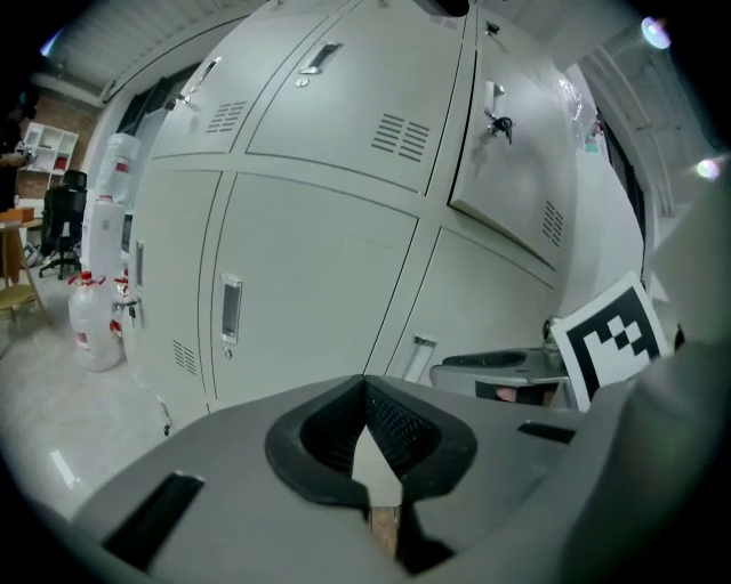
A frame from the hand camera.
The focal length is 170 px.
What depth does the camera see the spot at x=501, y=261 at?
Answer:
210mm
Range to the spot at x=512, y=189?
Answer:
182mm
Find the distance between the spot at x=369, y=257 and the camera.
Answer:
207mm
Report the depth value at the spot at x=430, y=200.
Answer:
193mm
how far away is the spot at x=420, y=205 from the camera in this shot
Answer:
195mm
